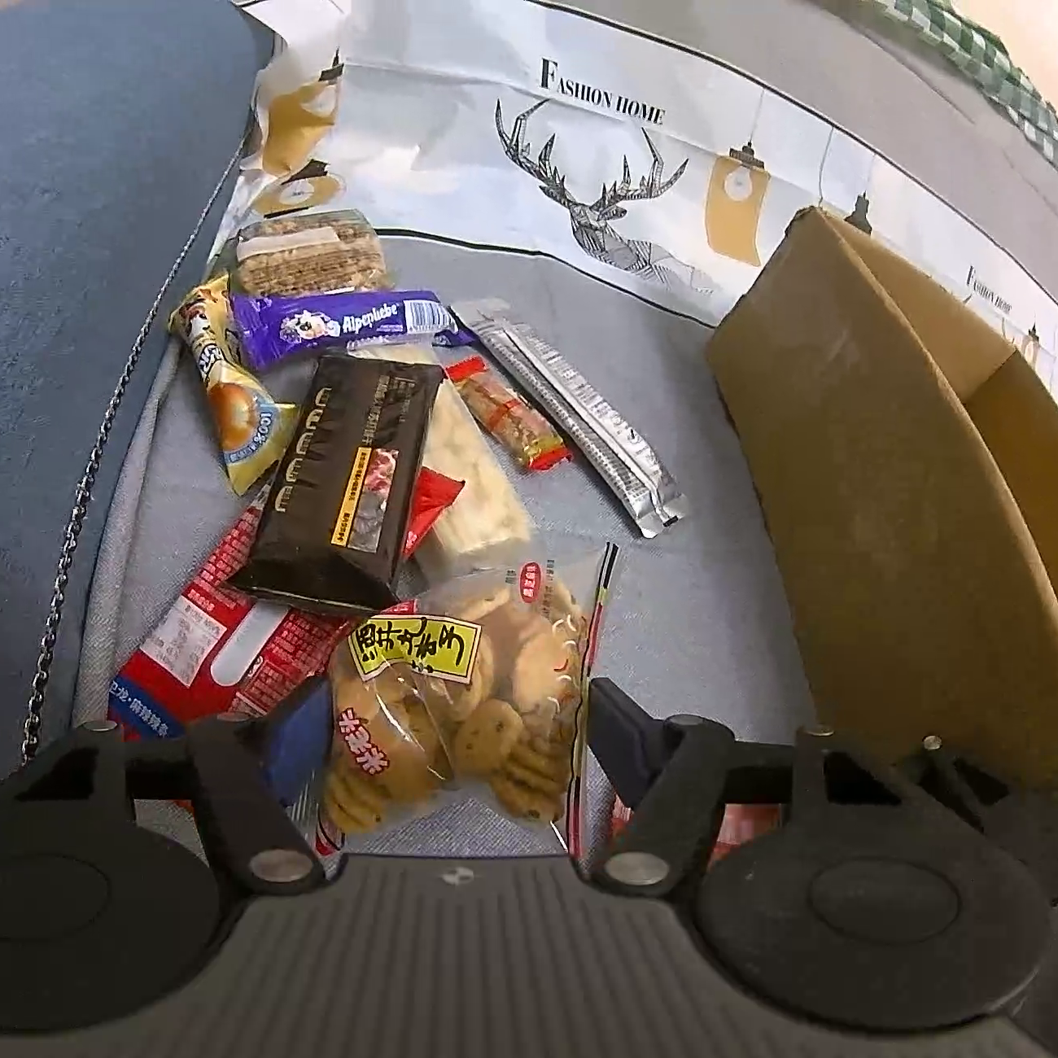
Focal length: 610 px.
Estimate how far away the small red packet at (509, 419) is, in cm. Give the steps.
Physical span ≈ 6.8 cm
Opposite edges: (454, 366), (556, 465)
Apparent span = √((556 - 454)² + (465 - 366)²) = 142 px
Depth = focal length × physical span / apparent span = 610 × 6.8 / 142 = 29.2 cm
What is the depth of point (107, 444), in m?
0.186
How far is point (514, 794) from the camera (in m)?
0.123
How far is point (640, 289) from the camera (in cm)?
38.8
